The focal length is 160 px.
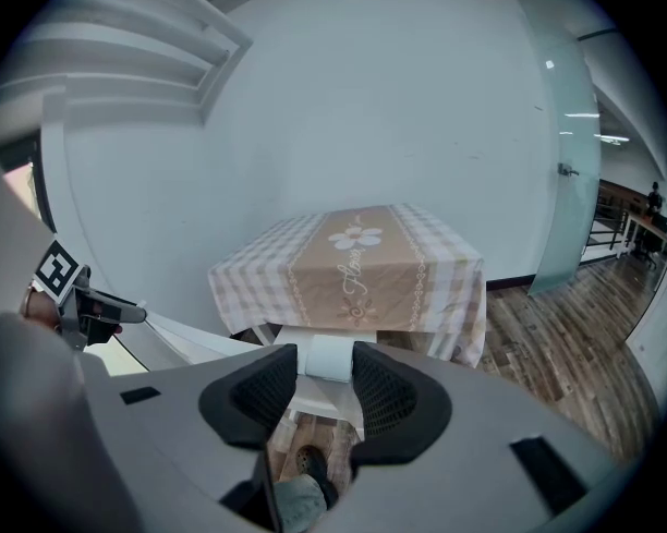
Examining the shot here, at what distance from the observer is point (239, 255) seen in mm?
553

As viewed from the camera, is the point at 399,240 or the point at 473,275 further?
the point at 399,240

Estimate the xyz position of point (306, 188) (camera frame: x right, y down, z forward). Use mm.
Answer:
(-158, -470, 919)

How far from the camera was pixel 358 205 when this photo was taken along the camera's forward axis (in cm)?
92.2

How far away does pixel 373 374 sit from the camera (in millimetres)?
82

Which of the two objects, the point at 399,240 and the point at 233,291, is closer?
the point at 399,240

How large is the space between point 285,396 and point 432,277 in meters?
0.359

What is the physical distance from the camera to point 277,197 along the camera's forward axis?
974mm

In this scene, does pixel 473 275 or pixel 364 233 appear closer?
pixel 473 275

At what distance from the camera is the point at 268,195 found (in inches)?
38.38

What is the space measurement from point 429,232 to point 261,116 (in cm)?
111.0

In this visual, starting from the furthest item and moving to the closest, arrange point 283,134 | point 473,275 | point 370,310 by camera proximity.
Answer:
point 283,134, point 370,310, point 473,275

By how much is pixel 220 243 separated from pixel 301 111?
0.986 meters

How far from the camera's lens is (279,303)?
480 millimetres

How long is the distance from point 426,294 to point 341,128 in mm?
906

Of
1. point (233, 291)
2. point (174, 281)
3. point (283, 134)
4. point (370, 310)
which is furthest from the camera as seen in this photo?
point (283, 134)

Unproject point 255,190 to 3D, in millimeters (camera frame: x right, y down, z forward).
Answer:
(-515, -506, 967)

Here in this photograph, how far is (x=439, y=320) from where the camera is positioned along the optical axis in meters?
0.395

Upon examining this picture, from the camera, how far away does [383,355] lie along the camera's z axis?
0.283ft

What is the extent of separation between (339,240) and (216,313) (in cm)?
99.4

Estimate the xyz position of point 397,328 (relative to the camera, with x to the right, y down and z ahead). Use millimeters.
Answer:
(181, 177, 441)

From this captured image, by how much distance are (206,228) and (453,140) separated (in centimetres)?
157.4

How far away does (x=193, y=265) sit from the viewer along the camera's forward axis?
0.800 meters
